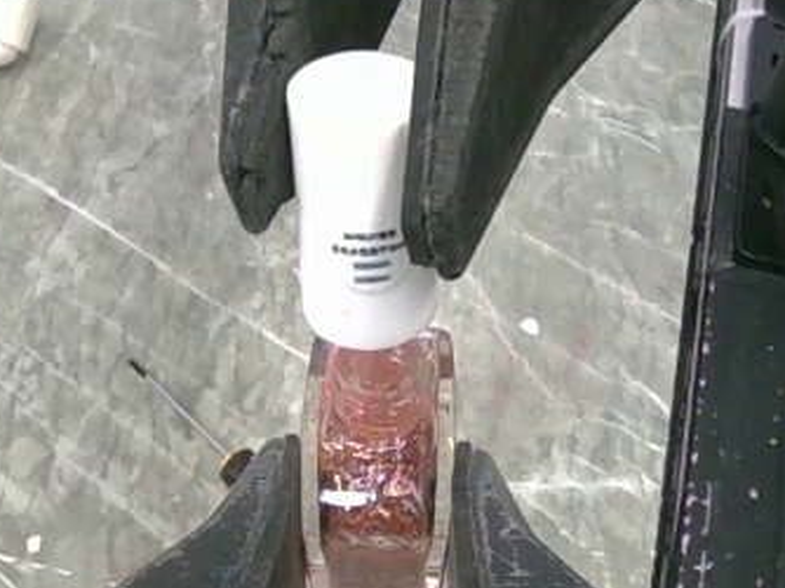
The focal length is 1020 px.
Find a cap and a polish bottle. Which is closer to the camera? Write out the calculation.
Cap: at (370, 290), depth ≈ 11.1 cm
Polish bottle: at (363, 509), depth ≈ 13.4 cm
Comparison: 11.1 < 13.4
Closer: cap
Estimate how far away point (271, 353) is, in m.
0.480
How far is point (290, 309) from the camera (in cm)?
49.6
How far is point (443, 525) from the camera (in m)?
0.137
